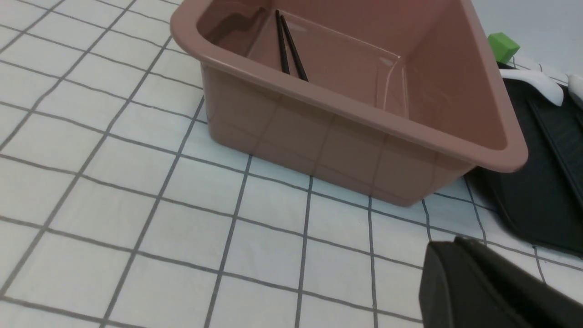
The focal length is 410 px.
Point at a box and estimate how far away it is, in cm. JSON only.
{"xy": [346, 136], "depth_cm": 24.9}
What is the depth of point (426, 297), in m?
0.111
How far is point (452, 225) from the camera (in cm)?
31.6
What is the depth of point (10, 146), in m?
0.243
